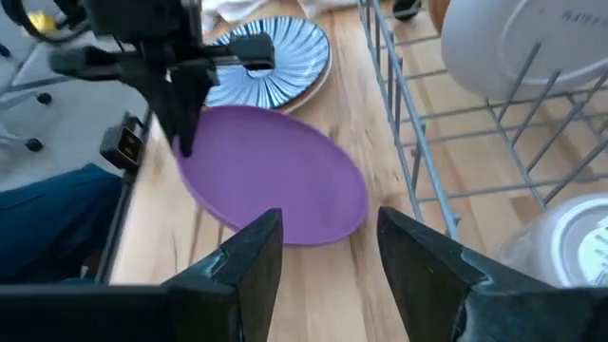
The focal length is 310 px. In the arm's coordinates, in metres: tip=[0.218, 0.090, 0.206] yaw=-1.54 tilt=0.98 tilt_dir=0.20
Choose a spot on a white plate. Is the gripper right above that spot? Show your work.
White plate: at (495, 28)
Where the gripper would land: (372, 318)
Gap right in the picture ~ 0.121 m
Gap up in the picture ~ 0.172 m
Picture right, in the arm's axes = (cos(yaw), sin(yaw)) = (cos(-1.54), sin(-1.54)) = (0.031, -1.000)
Picture up, in the arm's axes = (-sin(yaw), cos(yaw)) = (1.000, 0.031)
Move = gap right * picture right + gap up * picture up = 0.121 * (0.031, -1.000) + 0.172 * (1.000, 0.031) = (0.176, -0.116) m
New position = tip + move = (0.218, 0.090) + (0.176, -0.116) = (0.394, -0.026) m
Distance to move = sqrt(0.176**2 + (-0.116)**2) = 0.211 m
Lined up (within 0.02 m)? 0.211 >= 0.02, so no
